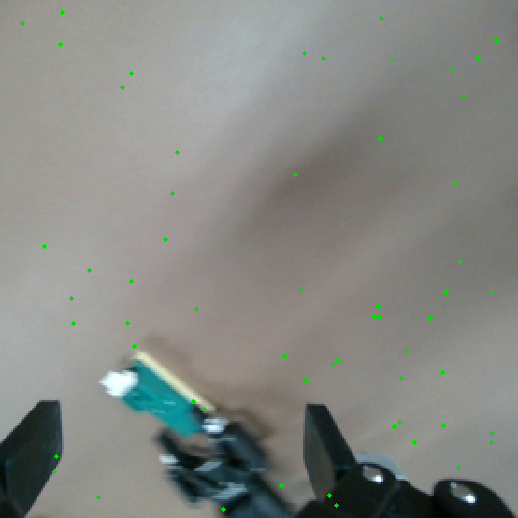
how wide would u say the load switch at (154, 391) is 5.3 cm.
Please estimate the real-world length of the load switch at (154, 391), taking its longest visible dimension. 12.1 cm.
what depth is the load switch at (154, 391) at 48.1 cm.
